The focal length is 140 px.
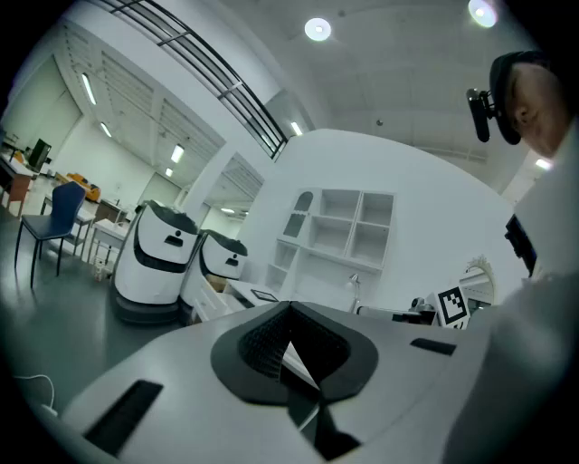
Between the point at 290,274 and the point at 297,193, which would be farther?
the point at 297,193

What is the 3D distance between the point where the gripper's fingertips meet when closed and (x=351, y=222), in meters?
1.088

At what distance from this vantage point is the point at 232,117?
1664 mm

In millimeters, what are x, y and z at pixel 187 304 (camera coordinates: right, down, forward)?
(-1030, 726, 1122)

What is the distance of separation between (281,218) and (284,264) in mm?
639

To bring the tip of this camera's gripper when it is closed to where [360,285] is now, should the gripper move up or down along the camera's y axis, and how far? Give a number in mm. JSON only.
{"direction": "down", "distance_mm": 385}

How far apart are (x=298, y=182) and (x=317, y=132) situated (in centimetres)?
133.0

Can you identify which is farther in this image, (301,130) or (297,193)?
(301,130)

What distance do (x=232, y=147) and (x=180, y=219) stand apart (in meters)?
1.496

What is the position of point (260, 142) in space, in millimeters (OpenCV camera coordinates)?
(-557, -1784, 2381)

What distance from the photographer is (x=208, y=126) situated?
1.490 metres

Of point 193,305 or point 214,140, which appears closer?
point 193,305

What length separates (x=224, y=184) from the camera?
384.0 centimetres

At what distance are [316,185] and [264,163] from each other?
121.7 cm

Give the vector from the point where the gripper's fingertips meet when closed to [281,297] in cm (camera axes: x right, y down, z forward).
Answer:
(-6.6, 51.4, 102.5)

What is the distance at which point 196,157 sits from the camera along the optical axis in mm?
2757

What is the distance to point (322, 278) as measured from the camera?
4.022 ft

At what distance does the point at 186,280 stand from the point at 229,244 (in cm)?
61.2

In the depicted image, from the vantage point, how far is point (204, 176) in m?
1.662

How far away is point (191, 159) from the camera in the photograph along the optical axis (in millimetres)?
2899

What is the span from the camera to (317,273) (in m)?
1.273

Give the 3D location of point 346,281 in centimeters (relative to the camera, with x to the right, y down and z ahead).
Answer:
(51.0, 42.0, 110.2)

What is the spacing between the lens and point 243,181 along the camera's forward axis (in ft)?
10.796

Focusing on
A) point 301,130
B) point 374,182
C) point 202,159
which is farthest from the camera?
point 301,130

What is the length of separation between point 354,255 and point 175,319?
184.2 cm

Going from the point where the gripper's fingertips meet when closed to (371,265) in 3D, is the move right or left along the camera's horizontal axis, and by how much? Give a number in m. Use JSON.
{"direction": "right", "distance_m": 0.570}

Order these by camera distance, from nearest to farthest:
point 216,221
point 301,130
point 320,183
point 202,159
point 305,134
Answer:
point 320,183, point 305,134, point 202,159, point 301,130, point 216,221
